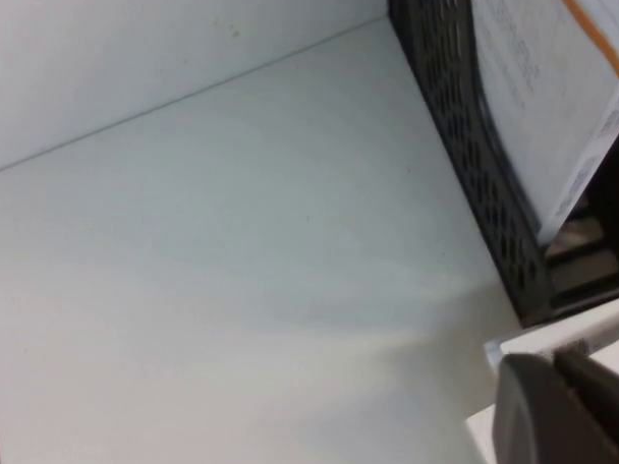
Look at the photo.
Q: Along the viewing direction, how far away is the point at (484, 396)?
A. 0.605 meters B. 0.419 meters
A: B. 0.419 meters
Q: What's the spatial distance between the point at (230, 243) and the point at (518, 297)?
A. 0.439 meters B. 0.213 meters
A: B. 0.213 meters
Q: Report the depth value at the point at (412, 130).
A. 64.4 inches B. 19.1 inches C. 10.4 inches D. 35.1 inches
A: B. 19.1 inches
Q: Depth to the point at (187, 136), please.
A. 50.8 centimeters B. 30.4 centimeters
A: A. 50.8 centimeters
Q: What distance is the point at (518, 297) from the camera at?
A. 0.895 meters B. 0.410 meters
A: B. 0.410 meters
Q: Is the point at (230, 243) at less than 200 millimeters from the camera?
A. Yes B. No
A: B. No
